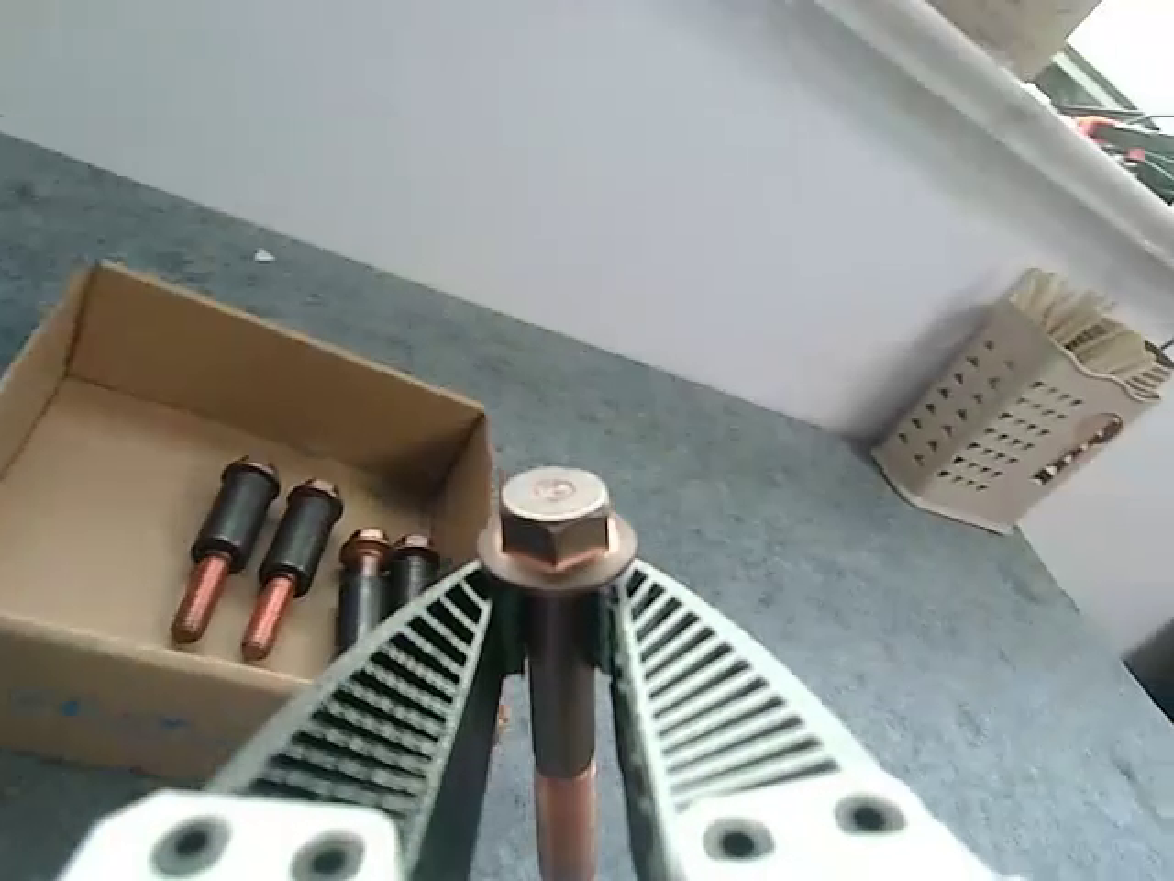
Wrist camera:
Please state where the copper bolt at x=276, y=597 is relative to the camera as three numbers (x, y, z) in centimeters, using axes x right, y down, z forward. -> (-10.0, 5.1, 26.9)
